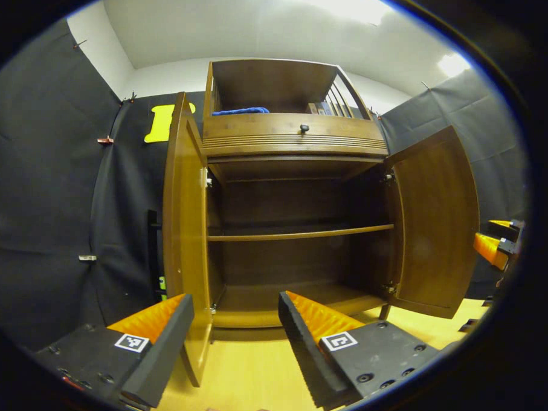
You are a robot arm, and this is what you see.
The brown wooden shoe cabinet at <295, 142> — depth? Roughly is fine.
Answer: 20 in
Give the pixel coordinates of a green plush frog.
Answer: Green plush frog not visible
